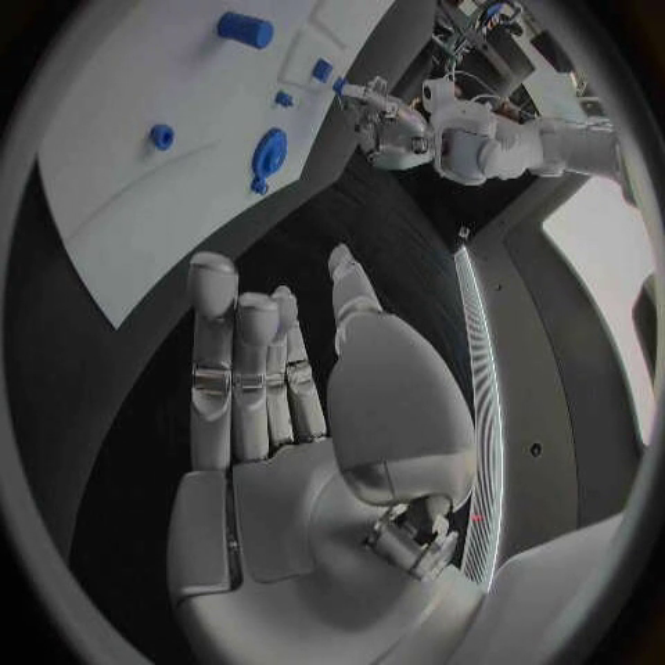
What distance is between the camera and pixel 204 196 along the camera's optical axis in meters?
0.158

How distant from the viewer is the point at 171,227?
13.8 cm

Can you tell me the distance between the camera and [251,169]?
208 millimetres

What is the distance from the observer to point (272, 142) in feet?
0.614

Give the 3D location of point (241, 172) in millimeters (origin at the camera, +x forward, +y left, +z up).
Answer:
(193, 111, 162)

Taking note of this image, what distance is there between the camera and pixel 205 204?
16.9 cm

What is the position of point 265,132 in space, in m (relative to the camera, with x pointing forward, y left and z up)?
(0.177, 0.080, 0.200)

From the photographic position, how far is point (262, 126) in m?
0.166

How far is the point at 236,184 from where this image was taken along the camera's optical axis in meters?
0.200

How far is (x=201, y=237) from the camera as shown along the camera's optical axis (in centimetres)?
19.8

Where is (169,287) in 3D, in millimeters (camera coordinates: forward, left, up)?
(197, 214, 47)

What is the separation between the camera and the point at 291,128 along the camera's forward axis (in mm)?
217
